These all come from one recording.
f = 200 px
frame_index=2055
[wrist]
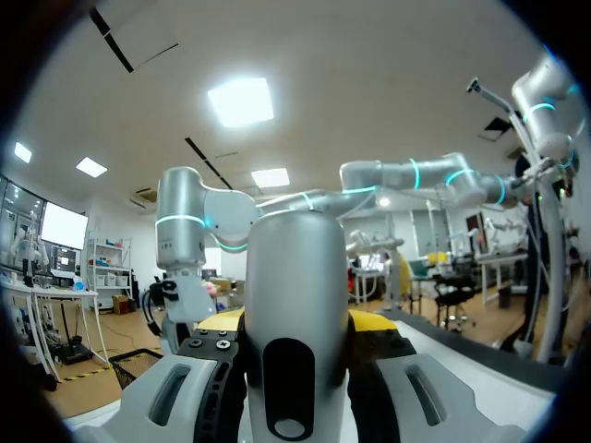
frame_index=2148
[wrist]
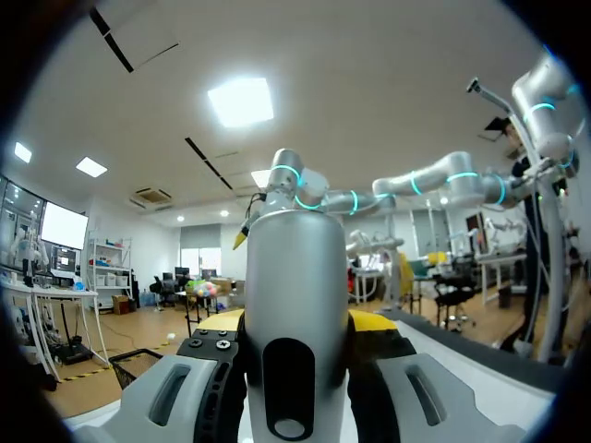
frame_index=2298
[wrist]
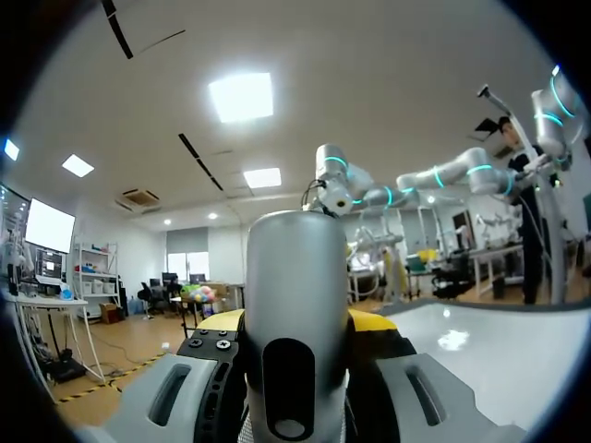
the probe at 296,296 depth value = 0.08m.
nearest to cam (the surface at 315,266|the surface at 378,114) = The surface at 315,266.
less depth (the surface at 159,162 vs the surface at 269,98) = The surface at 269,98.
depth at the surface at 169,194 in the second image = 3.41m.
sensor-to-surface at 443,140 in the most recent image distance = 2.41m.
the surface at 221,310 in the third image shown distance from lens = 4.21m.
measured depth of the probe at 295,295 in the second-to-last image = 0.08m.
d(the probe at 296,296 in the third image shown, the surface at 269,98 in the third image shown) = 2.04m.
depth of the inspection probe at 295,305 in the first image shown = 0.08m.
